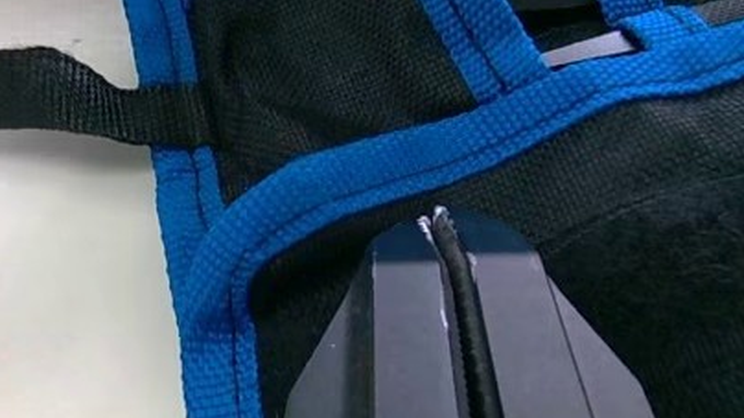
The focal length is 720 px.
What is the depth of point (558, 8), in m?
0.125
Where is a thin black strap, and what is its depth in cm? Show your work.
Position in the image: (10, 87)
Opposite edges: (22, 128), (28, 49)
Size in the image = √((28 - 22)² + (128 - 49)²) = 79 px
Actual size ≈ 1.5 cm
Depth = focal length × actual size / size in the image = 720 × 1.5 / 79 = 13.7 cm
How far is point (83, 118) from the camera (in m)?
0.127
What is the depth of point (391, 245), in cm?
8.2
